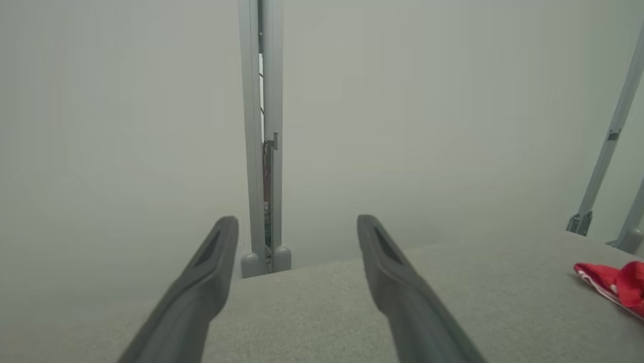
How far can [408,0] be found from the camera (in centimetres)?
60.7

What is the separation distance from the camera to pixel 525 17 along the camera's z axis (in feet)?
2.299

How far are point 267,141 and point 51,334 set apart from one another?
444 millimetres

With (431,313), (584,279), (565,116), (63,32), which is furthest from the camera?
(565,116)

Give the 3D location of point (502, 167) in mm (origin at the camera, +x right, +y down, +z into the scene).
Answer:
(485, -38, 827)

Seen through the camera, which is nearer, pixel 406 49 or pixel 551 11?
pixel 406 49

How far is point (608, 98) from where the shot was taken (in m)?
0.868

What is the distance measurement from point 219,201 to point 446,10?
23.79 inches

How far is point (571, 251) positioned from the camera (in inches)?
18.70

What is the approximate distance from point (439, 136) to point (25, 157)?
2.701ft

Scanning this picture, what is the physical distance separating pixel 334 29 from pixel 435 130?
326mm

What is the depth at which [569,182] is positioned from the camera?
0.934m

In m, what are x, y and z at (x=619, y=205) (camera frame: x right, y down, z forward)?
(0.928, 0.076, 0.943)

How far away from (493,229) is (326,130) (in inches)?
24.16

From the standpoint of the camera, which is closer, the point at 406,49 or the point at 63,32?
the point at 63,32

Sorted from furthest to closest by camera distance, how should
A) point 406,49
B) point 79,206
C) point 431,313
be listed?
point 406,49 → point 79,206 → point 431,313

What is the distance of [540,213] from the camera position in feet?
3.078

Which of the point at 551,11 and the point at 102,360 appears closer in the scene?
the point at 102,360

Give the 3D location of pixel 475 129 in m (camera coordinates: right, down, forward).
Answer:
(0.374, -0.128, 0.756)

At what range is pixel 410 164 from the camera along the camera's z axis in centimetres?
72.9

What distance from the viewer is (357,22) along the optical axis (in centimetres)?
58.9

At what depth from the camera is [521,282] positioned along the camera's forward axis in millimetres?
378

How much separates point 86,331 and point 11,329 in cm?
8.8
